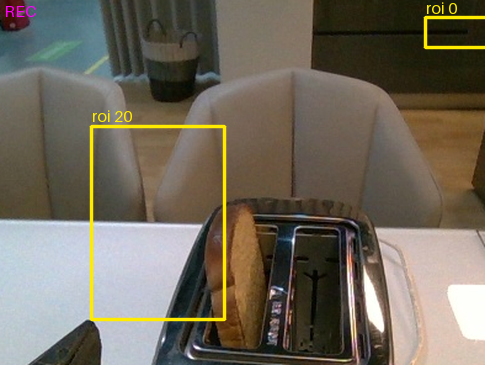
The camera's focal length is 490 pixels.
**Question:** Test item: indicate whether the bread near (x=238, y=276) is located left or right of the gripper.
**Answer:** Left

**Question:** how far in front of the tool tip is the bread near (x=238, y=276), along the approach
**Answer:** Approx. 20.5 cm

